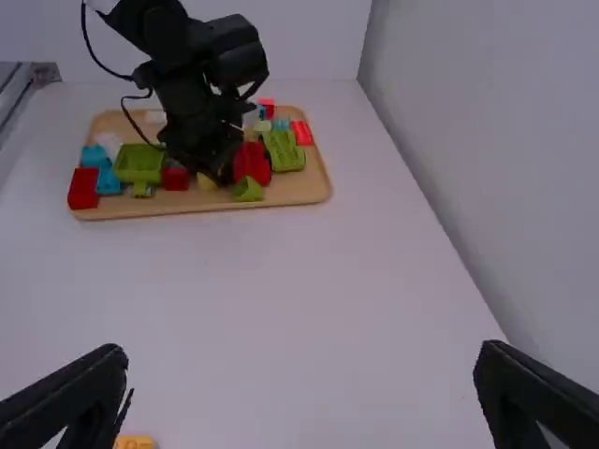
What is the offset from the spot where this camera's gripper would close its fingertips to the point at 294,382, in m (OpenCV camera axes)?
(-0.007, 0.125, 0.286)

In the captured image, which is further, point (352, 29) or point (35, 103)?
point (352, 29)

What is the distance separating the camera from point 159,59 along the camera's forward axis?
1.212 ft

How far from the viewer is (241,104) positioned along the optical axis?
19.68 inches

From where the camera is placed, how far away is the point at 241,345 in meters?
0.402

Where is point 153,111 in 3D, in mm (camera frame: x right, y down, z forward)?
(-270, -214, 668)

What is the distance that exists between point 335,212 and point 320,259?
9.3 cm

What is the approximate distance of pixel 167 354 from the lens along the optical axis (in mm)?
387

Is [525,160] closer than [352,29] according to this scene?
Yes

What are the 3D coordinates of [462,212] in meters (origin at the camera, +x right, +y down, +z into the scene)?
(0.240, -0.024, 0.542)

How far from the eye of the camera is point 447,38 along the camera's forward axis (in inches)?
21.41

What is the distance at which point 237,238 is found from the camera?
1.650 ft

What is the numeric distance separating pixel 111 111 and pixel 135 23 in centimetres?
38.4

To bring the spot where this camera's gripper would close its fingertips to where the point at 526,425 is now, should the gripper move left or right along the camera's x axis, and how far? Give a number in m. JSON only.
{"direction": "right", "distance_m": 0.049}

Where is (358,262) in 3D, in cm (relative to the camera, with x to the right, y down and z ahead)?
(7.8, 4.5, 49.5)

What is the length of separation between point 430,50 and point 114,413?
65.6 cm

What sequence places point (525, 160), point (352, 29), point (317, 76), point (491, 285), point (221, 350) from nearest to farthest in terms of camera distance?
point (221, 350) < point (525, 160) < point (491, 285) < point (352, 29) < point (317, 76)

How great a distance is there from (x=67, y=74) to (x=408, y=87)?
2.187 feet

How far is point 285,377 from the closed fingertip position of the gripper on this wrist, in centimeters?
31.3

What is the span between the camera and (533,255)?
423 millimetres

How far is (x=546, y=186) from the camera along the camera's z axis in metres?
0.400

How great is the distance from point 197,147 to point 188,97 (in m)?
0.070

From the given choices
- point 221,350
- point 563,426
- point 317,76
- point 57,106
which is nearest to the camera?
point 563,426

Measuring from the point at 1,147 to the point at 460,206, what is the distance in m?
0.725

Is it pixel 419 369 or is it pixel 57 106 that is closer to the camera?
pixel 419 369

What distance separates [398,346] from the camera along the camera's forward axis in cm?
41.9

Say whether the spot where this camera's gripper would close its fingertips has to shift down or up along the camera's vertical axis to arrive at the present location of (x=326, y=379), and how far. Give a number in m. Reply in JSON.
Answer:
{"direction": "down", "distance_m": 0.124}
